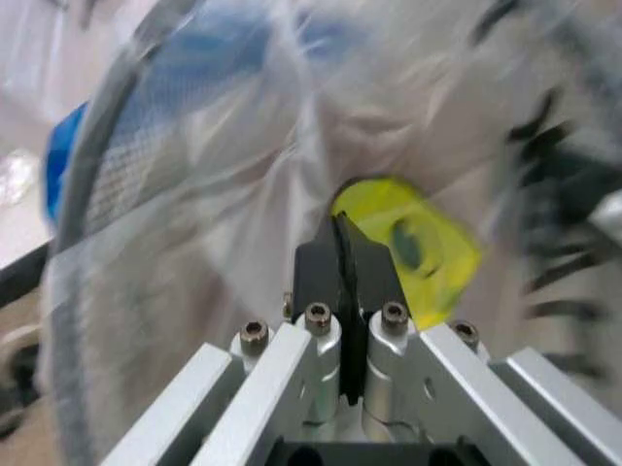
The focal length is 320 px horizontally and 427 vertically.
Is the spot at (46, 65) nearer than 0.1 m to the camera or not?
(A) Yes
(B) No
(B) No
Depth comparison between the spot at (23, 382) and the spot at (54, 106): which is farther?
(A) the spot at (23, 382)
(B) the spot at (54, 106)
(A) the spot at (23, 382)
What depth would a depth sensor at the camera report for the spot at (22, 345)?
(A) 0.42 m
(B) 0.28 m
(A) 0.42 m
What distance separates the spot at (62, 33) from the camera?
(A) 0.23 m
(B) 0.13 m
(A) 0.23 m
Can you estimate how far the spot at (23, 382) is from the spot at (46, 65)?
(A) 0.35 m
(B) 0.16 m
(A) 0.35 m
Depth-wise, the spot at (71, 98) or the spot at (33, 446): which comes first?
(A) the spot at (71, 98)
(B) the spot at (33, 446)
(A) the spot at (71, 98)
